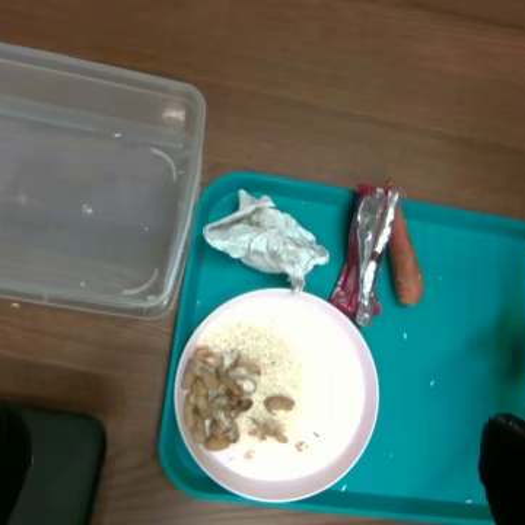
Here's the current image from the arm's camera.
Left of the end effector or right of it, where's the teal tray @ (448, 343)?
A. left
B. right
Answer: B
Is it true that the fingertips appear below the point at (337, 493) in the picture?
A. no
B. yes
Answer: A
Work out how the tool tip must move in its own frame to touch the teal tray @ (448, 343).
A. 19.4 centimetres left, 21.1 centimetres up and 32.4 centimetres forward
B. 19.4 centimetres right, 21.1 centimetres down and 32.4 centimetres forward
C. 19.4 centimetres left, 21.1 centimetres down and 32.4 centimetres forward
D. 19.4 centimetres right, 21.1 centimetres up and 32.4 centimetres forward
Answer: B
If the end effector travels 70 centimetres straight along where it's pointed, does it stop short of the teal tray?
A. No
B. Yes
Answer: A
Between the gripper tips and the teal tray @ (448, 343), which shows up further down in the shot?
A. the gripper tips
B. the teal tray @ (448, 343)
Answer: A
